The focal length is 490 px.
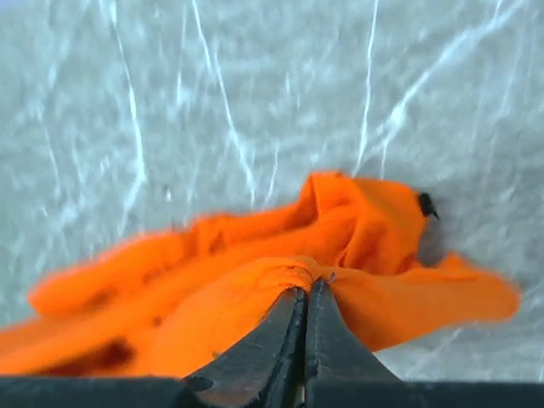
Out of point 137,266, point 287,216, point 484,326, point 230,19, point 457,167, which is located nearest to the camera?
point 484,326

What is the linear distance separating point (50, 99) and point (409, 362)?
0.491 m

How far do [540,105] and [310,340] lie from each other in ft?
1.016

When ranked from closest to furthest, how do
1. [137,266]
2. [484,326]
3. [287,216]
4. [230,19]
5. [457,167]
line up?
[484,326], [457,167], [287,216], [137,266], [230,19]

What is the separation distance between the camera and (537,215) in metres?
0.319

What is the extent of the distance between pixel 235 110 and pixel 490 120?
0.226 meters

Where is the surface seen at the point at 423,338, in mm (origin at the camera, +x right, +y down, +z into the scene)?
(111, 99, 346)

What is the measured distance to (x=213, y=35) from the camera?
0.486 meters

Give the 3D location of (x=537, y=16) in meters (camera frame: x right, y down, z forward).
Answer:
(0.190, -0.135, 0.339)

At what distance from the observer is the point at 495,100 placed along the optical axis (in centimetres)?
34.5

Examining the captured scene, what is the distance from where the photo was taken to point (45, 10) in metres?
0.621

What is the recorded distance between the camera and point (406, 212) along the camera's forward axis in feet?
1.138

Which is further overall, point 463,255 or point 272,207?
point 272,207

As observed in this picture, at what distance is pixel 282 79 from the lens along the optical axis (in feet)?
1.444

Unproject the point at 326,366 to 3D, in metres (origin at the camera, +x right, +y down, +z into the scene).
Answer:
(0.009, 0.028, 0.083)

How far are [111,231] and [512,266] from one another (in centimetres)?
38.3

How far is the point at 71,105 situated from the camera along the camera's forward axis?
575 mm

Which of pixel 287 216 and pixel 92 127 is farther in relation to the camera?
pixel 92 127

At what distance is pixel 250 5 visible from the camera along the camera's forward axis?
469 millimetres

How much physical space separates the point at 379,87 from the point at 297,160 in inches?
3.55

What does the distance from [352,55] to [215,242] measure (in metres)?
0.192

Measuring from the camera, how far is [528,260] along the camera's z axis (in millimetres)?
318

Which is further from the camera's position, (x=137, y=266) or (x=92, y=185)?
(x=92, y=185)
